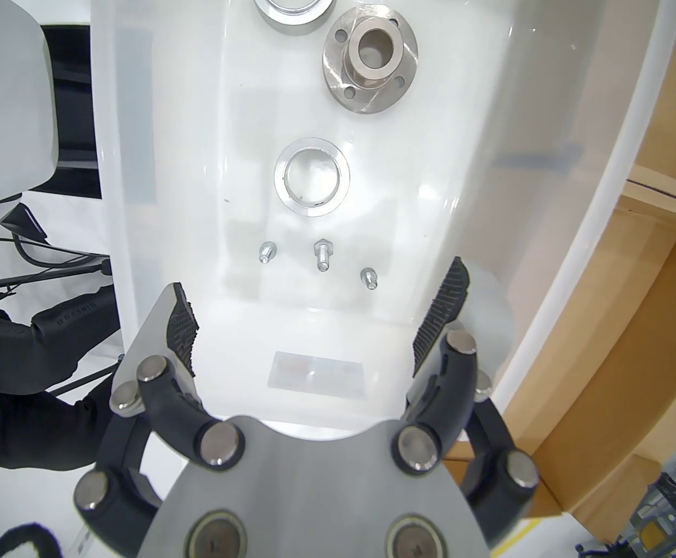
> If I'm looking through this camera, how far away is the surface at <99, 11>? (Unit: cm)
6.4 cm
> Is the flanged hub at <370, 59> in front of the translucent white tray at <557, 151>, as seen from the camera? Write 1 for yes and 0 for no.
0
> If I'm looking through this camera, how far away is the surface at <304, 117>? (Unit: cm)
16.2 cm
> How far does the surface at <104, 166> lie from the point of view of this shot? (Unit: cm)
8.4 cm
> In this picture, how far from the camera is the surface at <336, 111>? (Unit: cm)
16.2 cm
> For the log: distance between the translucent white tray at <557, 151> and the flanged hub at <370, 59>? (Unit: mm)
108 mm
